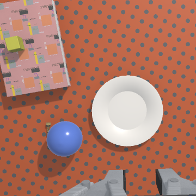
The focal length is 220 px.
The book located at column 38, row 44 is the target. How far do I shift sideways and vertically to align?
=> The offset is 17.1 centimetres to the left and 13.5 centimetres up.
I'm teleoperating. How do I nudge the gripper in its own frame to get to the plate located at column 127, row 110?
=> 0.2 centimetres to the left, 0.5 centimetres up and 31.0 centimetres forward in the hand's frame.
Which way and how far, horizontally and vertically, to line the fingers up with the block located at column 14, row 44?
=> Move 20.3 centimetres to the left and 13.1 centimetres up to align with the block located at column 14, row 44.
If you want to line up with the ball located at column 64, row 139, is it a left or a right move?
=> Pretty sure it's left.
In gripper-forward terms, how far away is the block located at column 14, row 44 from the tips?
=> Around 25.6 centimetres to go.
